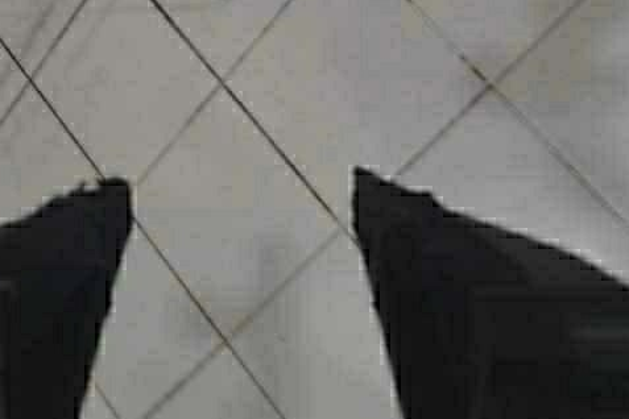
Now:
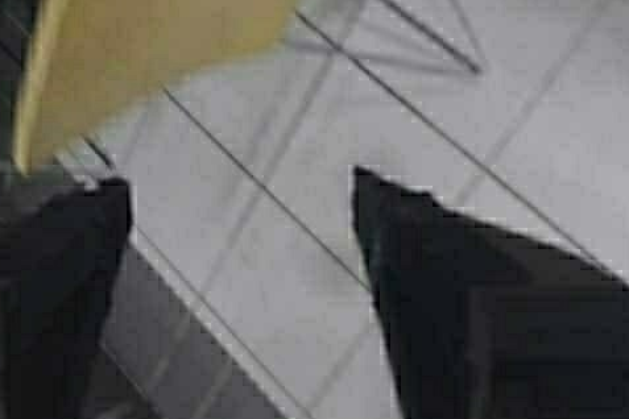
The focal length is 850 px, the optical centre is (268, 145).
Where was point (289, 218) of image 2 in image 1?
[49, 112]
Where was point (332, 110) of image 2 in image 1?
[101, 12]
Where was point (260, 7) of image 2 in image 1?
out of view
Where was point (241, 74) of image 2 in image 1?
out of view
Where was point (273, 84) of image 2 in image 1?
out of view
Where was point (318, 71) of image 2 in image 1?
out of view
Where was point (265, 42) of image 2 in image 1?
out of view
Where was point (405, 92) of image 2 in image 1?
out of view
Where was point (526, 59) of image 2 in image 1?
out of view
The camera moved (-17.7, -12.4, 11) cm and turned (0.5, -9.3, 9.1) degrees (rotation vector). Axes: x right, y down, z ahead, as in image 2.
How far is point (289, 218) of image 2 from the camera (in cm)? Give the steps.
In image 1: (49, 112)
Lens distortion: small
With the camera's turn undone = (49, 112) rotated by (-0.5, 9.3, -9.1) degrees = (189, 144)
Parallax in x = 189 - 289 = -100 px
Pixels from centre = 189 - 268 = -79 px
Depth = (focal length · move right - pixels from centre · move ahead) / parallax = (850 · (-17.7) - (-79) · 11) / (-100) = (-15045 - (-869)) / (-100) = -14176 / (-100) = 141.8 cm
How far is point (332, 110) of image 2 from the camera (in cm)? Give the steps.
In image 1: (101, 12)
Lens distortion: small
With the camera's turn undone = (101, 12) rotated by (-0.5, 9.3, -9.1) degrees = (223, 39)
Parallax in x = 223 - 332 = -109 px
Pixels from centre = 223 - 268 = -45 px
Depth = (focal length · move right - pixels from centre · move ahead) / parallax = (850 · (-17.7) - (-45) · 11) / (-109) = (-15045 - (-495)) / (-109) = -14550 / (-109) = 133.5 cm
